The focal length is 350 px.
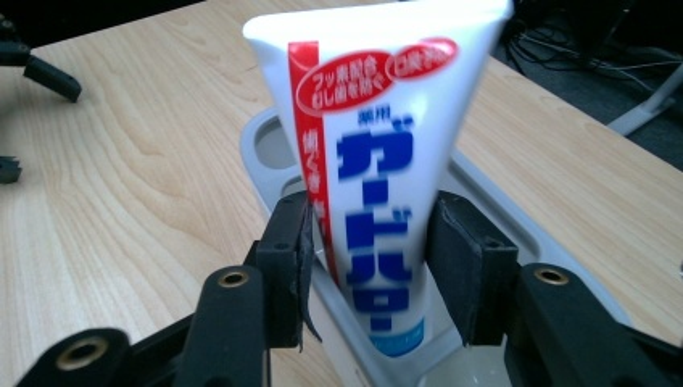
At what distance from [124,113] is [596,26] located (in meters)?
1.911

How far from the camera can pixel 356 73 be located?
0.071 m

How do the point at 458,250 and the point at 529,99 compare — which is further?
the point at 529,99

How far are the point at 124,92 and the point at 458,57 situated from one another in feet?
1.152

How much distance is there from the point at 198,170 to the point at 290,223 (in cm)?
21.9

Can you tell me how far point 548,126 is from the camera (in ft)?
1.053

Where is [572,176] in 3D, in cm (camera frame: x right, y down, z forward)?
(19.1, -1.4, 28.6)

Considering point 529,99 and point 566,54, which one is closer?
point 529,99

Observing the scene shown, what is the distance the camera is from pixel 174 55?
364mm

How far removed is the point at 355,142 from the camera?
0.078 meters

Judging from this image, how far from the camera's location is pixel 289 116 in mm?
79

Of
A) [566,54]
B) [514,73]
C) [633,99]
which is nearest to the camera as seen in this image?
[514,73]

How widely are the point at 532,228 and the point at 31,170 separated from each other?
0.346 meters

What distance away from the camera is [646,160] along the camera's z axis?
299 mm

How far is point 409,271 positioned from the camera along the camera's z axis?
9.1 cm

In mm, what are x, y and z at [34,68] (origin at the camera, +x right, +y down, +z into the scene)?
(-255, -104, 289)

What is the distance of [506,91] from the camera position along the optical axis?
34.9 cm
